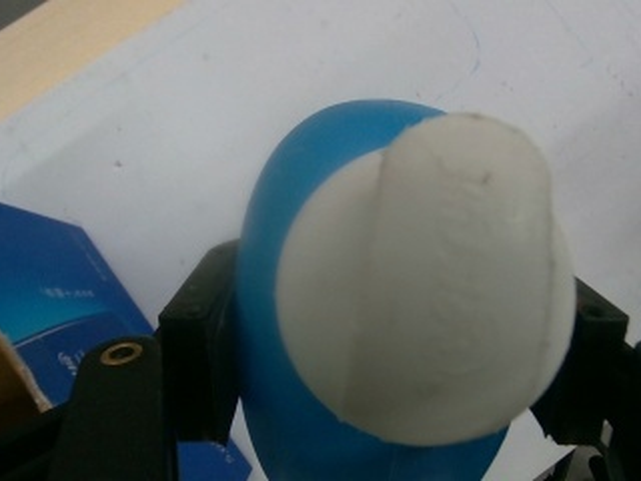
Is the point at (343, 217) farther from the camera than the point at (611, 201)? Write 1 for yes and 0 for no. 0
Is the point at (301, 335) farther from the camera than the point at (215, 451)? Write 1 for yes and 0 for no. 0
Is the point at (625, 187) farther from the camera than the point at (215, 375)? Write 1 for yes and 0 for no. 1
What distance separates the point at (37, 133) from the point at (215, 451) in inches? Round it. Between the point at (37, 133) and the point at (215, 451), the distance is 12 inches.
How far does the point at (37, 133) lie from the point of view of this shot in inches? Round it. In this image, the depth of the point at (37, 133) is roughly 15 inches.
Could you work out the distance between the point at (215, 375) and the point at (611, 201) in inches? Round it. Straight-line distance, the point at (215, 375) to the point at (611, 201): 16 inches.
